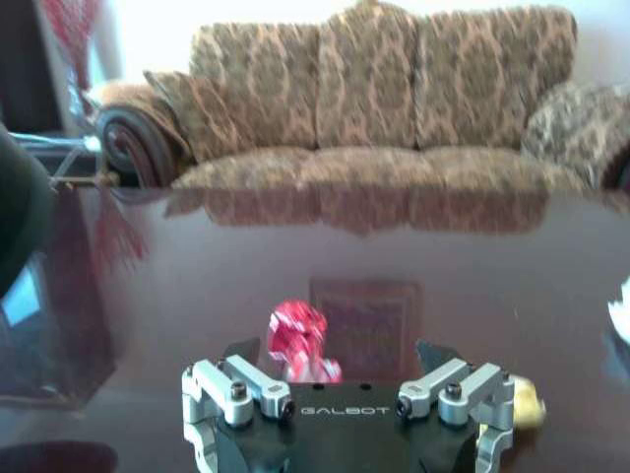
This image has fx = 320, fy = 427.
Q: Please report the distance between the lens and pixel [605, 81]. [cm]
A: Around 185.0 cm
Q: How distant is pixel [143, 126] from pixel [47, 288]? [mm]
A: Around 1009 mm
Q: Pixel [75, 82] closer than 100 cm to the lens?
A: Nope
